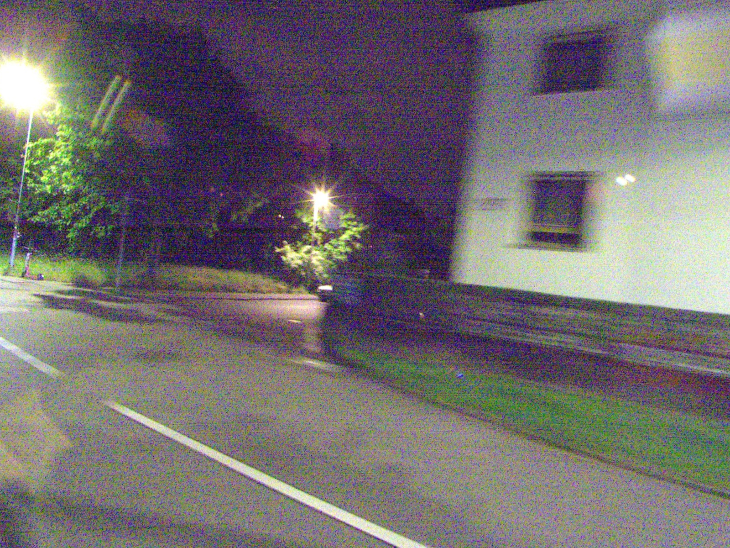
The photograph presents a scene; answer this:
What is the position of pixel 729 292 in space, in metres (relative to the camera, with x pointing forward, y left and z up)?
(7.14, -5.99, -0.28)

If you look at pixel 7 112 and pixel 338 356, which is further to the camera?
pixel 7 112

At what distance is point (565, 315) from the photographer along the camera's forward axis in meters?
7.00

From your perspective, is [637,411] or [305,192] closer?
[637,411]

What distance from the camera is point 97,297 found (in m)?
16.0

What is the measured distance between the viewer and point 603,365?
6.56 m

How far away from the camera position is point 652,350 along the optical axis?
647 cm

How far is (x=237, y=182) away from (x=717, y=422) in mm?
17385

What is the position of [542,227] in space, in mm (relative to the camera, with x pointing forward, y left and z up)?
(8834, -3524, 892)

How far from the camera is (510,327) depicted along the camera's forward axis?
7412 mm

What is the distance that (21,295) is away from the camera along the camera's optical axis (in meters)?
14.2

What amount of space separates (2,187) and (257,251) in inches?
626

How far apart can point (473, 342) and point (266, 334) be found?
5.62m

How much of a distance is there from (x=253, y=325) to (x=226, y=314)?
220 cm

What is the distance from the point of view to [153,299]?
17.5m

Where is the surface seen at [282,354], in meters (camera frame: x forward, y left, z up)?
(8.64, 1.58, -1.47)

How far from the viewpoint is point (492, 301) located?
7626mm

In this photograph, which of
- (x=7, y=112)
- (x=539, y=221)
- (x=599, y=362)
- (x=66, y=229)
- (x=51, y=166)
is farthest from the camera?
(x=7, y=112)

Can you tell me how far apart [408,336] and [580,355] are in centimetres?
292

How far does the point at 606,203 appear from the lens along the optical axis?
320 inches

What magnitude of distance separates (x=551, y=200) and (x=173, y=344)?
7.85 meters

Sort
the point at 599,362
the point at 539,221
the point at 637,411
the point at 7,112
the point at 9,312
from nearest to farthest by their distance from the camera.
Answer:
the point at 637,411 < the point at 599,362 < the point at 539,221 < the point at 9,312 < the point at 7,112

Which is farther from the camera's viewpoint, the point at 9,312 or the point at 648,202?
the point at 9,312
